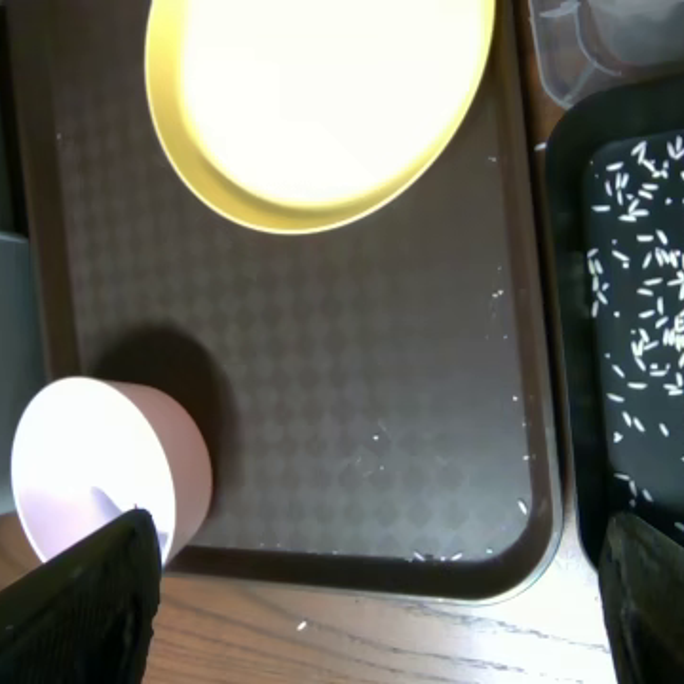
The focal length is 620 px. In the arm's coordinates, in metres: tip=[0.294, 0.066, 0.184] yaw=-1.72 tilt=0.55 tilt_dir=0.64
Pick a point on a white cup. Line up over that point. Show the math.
White cup: at (109, 455)
Spot straight below the gripper: (545, 402)
Offset right in the picture: about -0.254 m
Offset up in the picture: about -0.050 m
Picture right, in the arm's axes = (cos(yaw), sin(yaw)) = (cos(-1.72), sin(-1.72)) = (-0.149, -0.989)
Picture up, in the arm's axes = (-sin(yaw), cos(yaw)) = (0.989, -0.149)
Move = offset right * picture right + offset up * picture up = -0.254 * (-0.149, -0.989) + (-0.050) * (0.989, -0.149) = (-0.012, 0.259) m
New position = tip + move = (0.294, 0.066) + (-0.012, 0.259) = (0.282, 0.325) m
Length of the move = sqrt((-0.012)^2 + 0.259^2) = 0.259 m
Lined up before moving (within 0.02 m)? 0.259 >= 0.02, so no
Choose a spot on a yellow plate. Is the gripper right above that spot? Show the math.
Yellow plate: at (312, 92)
Spot straight below the gripper: (545, 402)
Offset right in the picture: about -0.116 m
Offset up in the picture: about 0.145 m
Picture right, in the arm's axes = (cos(yaw), sin(yaw)) = (cos(-1.72), sin(-1.72)) = (-0.149, -0.989)
Picture up, in the arm's axes = (-sin(yaw), cos(yaw)) = (0.989, -0.149)
Move = offset right * picture right + offset up * picture up = -0.116 * (-0.149, -0.989) + 0.145 * (0.989, -0.149) = (0.161, 0.093) m
New position = tip + move = (0.294, 0.066) + (0.161, 0.093) = (0.455, 0.159) m
Length of the move = sqrt(0.161^2 + 0.093^2) = 0.186 m
Lined up (within 0.02 m)? 0.186 >= 0.02, so no
